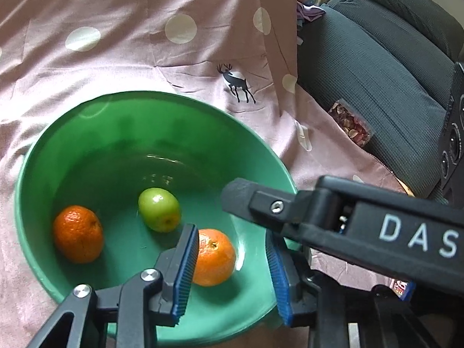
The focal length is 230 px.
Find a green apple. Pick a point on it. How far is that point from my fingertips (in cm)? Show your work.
Where the fingertips would meet: at (234, 234), depth ≈ 13.1 cm
Green apple: at (159, 210), depth ≈ 17.8 cm
Forward = object depth − fingertip depth = 17.8 − 13.1 = 4.7 cm
Right of the fingertips ≈ -6.0 cm
Down from the fingertips ≈ -0.6 cm
Total distance = √(forward² + right² + down²) = √(4.7² + (-6.0)² + (-0.6)²) = 7.6 cm
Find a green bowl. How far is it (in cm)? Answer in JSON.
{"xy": [45, 160], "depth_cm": 12.5}
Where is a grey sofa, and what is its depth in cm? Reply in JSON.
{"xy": [386, 62], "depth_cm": 54.4}
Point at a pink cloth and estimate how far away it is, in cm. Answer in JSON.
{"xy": [102, 32], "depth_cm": 32.1}
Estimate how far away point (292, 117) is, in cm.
46.2
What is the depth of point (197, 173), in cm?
24.6
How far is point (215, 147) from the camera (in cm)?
23.9
